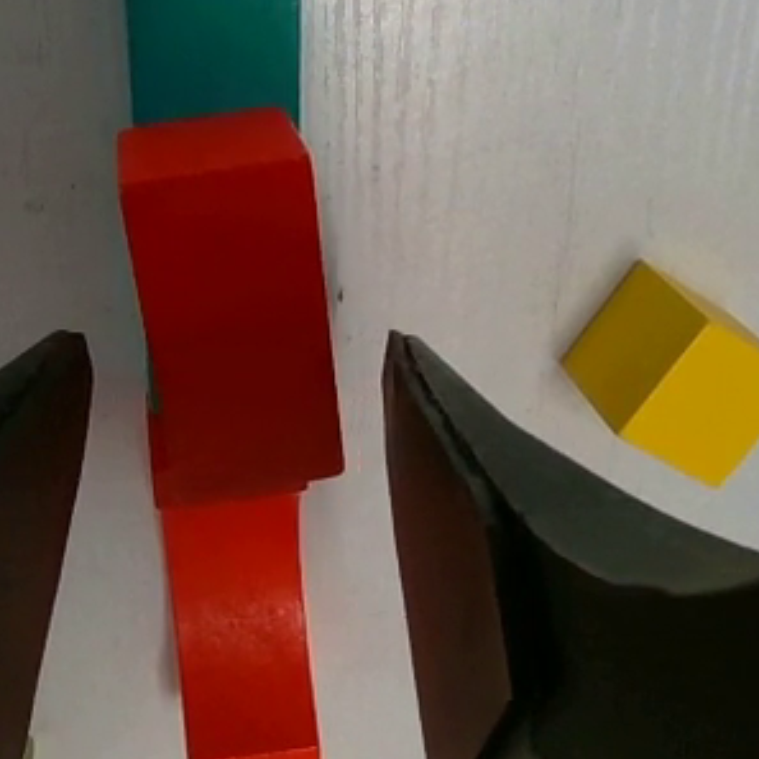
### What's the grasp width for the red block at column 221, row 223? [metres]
around 0.024 m

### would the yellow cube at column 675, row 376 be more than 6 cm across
no

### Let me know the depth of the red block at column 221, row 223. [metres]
around 0.127 m

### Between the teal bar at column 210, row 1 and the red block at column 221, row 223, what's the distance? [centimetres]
around 3.6 cm

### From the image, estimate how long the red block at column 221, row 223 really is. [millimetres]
around 53 mm

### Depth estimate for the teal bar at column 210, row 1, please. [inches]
around 5.7 in

